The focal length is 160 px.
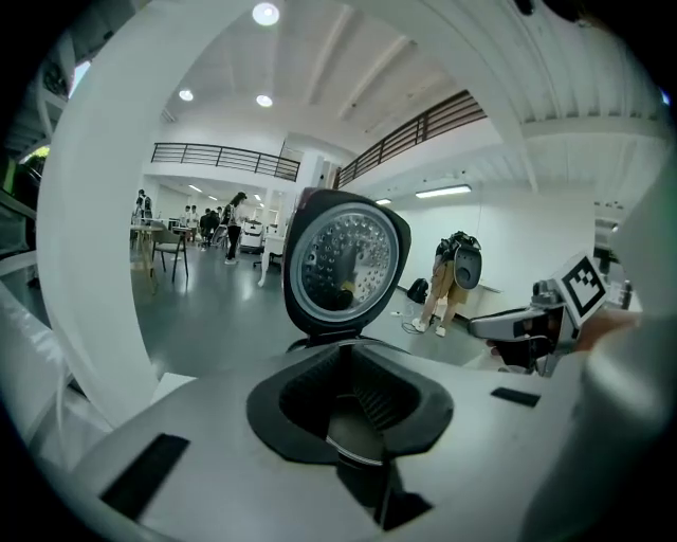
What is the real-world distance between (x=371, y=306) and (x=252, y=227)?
420.0 cm

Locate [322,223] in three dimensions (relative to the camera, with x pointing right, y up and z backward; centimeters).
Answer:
(-3.0, 6.7, -23.4)

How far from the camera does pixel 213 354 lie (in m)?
0.95

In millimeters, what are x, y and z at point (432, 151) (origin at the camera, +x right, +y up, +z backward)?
(1385, 1804, -1944)

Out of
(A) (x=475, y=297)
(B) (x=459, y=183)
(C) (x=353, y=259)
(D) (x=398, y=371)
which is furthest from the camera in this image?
(B) (x=459, y=183)

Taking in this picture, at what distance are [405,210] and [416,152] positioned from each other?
5.827 ft

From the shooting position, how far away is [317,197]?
0.21 meters

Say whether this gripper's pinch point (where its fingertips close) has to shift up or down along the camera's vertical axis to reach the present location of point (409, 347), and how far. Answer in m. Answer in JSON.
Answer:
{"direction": "down", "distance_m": 0.805}

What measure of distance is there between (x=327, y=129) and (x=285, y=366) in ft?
22.12

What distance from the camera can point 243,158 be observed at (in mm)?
4198

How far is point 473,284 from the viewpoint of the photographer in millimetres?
1352

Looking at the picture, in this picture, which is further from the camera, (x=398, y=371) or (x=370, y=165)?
(x=370, y=165)

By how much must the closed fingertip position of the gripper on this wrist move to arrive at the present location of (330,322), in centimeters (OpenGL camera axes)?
(-3.1, -5.4, -19.9)

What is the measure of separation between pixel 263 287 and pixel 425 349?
93.15 inches

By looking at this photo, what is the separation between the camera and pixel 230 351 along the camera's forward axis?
1.04 m

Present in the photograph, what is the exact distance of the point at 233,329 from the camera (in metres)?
1.29

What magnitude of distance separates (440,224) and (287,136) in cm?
560.6

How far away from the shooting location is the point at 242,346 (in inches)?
45.04

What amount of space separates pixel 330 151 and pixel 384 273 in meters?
6.47

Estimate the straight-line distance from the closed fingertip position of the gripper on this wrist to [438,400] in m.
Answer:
0.07

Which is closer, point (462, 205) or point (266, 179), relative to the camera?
point (462, 205)

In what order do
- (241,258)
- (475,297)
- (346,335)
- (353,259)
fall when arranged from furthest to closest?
(241,258)
(475,297)
(346,335)
(353,259)

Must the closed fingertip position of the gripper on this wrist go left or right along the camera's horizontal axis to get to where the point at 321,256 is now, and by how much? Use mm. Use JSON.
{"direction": "left", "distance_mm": 43}

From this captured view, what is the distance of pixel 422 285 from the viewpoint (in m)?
3.23

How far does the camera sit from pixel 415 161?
7.521 feet

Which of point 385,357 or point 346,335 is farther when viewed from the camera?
point 346,335

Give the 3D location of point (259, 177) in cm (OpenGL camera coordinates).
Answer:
(-276.0, 305.8, -456.2)
